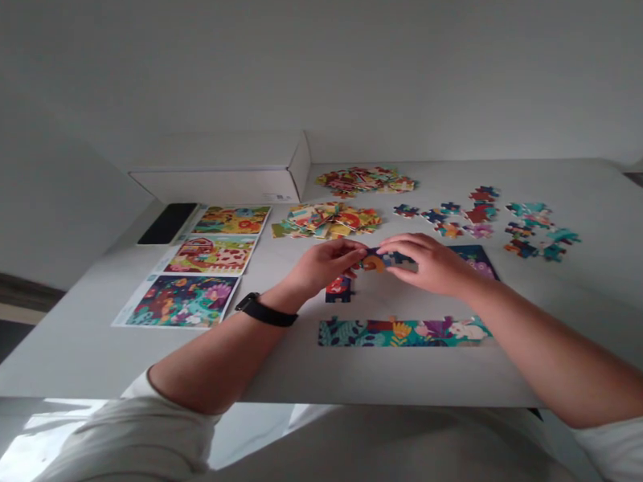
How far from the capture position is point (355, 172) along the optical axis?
0.674m

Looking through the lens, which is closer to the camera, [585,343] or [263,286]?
[585,343]

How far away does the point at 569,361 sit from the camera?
0.251m

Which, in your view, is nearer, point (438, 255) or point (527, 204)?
point (438, 255)

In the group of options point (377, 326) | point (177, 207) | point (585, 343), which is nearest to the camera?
point (585, 343)

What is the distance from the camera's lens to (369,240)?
52.6 centimetres

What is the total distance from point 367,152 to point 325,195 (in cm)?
24.0

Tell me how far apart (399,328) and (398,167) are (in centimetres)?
56.3

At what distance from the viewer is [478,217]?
0.526m

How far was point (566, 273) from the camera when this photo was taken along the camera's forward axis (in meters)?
0.417

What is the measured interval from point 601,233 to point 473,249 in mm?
290

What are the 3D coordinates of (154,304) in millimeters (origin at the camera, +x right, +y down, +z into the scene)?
(-291, 149, 489)

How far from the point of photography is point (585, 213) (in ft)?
1.655

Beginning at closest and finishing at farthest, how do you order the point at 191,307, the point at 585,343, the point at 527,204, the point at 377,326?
the point at 585,343 → the point at 377,326 → the point at 191,307 → the point at 527,204

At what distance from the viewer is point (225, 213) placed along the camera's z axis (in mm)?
641

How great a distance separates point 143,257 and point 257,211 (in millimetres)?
260

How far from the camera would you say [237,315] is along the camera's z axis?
13.51 inches

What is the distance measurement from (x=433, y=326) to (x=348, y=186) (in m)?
0.459

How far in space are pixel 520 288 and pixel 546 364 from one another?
0.192m

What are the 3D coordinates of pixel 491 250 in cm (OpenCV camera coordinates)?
(33.3, 2.4, 46.1)

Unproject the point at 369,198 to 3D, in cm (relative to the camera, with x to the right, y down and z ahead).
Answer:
(12.1, -14.0, 61.7)

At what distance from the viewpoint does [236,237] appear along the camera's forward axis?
58.0 cm
